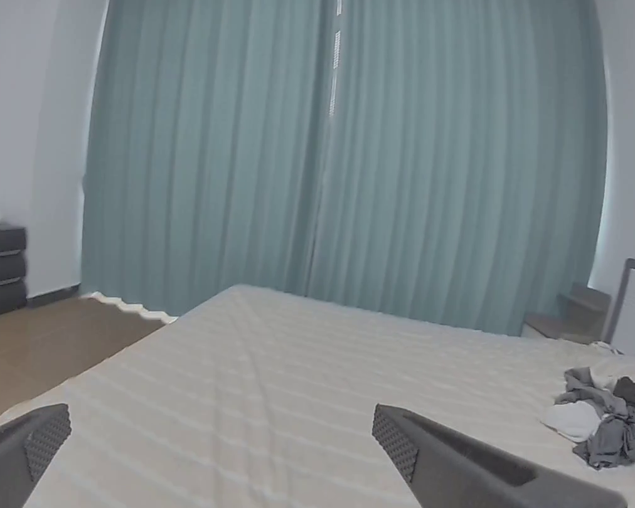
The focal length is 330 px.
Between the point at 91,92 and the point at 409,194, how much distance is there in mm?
2199

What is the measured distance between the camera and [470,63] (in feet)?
5.367

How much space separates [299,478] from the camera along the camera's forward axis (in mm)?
489

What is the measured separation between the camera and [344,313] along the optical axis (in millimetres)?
1471

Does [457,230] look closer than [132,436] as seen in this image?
No

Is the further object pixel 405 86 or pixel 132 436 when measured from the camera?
pixel 405 86

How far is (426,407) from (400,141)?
1.350 metres

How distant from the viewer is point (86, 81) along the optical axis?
169.5 cm

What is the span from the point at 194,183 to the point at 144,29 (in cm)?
118.7

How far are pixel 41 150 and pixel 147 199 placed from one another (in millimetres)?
778

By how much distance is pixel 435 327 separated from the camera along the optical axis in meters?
1.492

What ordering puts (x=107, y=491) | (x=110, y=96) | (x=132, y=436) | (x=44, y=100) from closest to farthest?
1. (x=107, y=491)
2. (x=132, y=436)
3. (x=44, y=100)
4. (x=110, y=96)

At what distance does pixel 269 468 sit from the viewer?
0.495 meters

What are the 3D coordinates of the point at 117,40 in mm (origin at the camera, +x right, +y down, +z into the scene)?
(-1314, -1547, 1730)

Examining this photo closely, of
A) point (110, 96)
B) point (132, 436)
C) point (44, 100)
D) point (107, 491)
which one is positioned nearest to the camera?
point (107, 491)

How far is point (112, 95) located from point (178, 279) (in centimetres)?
138.0

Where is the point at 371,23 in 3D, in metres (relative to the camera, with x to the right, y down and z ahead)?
(0.372, -1.277, 1.644)

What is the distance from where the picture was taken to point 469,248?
177.2 cm

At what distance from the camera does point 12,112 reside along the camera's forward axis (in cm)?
129.8

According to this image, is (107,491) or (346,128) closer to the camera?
(107,491)

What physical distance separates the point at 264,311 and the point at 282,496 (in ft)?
2.958

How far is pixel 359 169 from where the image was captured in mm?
1761

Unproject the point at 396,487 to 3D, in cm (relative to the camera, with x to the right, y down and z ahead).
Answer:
(16.0, 40.1, 51.0)
